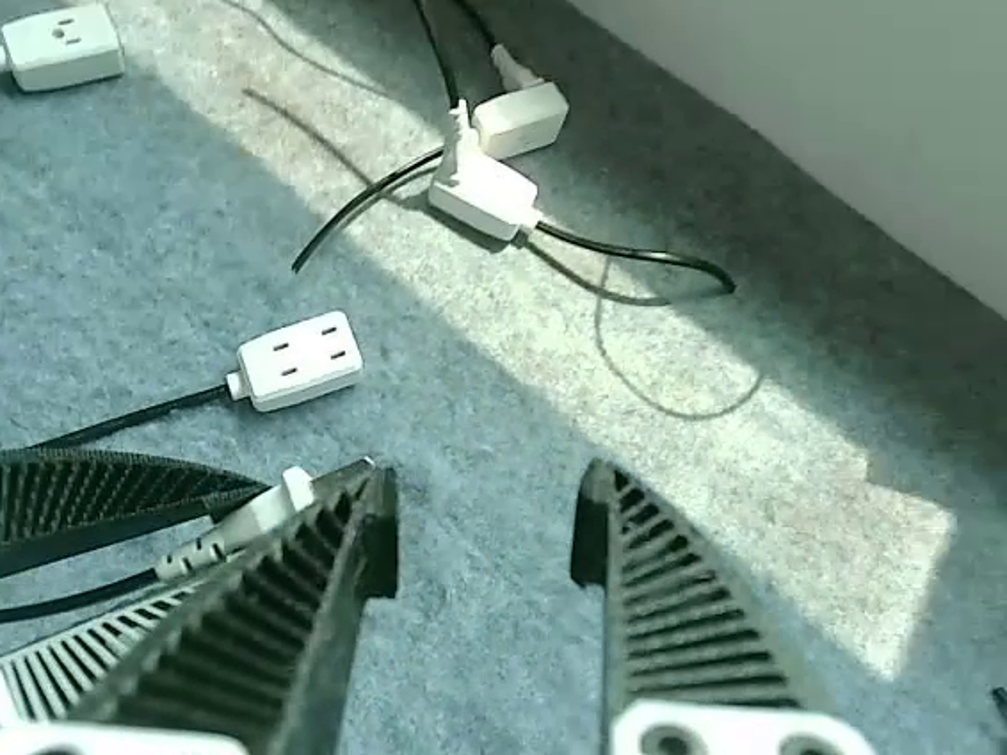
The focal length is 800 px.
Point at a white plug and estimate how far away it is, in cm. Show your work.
Pixel: (68, 47)
Opposite edges: (47, 13), (62, 86)
Size in the image = √((62 − 47)² + (86 − 13)²) = 75 px
Real size ≈ 3.4 cm
Distance = focal length × real size / size in the image = 800 × 3.4 / 75 = 36.3 cm
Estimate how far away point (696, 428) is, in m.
0.389
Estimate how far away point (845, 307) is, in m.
0.436
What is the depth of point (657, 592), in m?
0.094
